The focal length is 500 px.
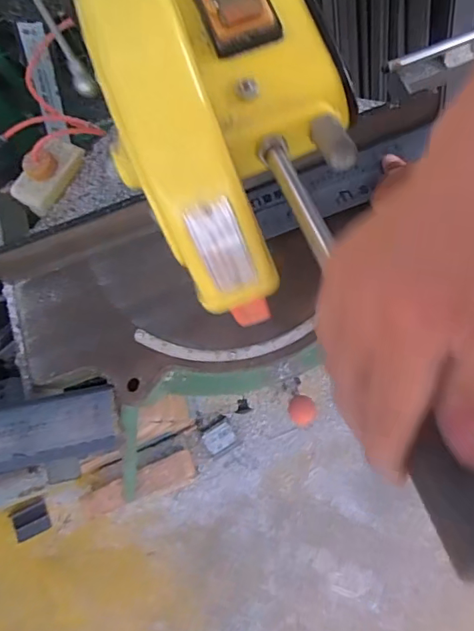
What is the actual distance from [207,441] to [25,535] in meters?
0.493

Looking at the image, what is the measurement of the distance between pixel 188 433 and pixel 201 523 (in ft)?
0.707

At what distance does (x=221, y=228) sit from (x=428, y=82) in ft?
1.729

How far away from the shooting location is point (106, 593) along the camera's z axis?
133.2 cm

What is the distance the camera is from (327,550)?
1317 millimetres

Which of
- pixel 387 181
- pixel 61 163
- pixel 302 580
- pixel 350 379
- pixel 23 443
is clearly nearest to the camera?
pixel 350 379

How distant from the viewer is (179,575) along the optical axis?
4.322 feet

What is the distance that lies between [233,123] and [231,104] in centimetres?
1.5

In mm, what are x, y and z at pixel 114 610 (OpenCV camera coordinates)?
(-281, 688, 1326)

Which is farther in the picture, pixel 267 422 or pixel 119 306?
pixel 267 422

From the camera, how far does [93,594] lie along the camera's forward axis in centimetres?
133.3

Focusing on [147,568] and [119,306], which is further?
[147,568]

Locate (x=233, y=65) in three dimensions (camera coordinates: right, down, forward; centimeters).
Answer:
(-0.3, -19.6, 37.4)

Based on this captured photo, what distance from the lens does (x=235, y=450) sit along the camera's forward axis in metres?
1.350

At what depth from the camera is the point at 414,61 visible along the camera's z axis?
1.981 ft

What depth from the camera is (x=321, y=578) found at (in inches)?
50.94

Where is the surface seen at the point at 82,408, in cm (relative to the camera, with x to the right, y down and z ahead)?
(-17.0, 10.0, 60.0)

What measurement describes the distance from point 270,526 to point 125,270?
90.8 cm

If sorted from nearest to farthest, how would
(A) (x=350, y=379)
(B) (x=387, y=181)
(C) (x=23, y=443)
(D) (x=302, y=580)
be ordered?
1. (A) (x=350, y=379)
2. (B) (x=387, y=181)
3. (C) (x=23, y=443)
4. (D) (x=302, y=580)

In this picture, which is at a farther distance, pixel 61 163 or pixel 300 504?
pixel 300 504

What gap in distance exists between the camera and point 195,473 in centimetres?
131.0

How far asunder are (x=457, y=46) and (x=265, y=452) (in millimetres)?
1057

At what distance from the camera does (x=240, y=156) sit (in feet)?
1.240
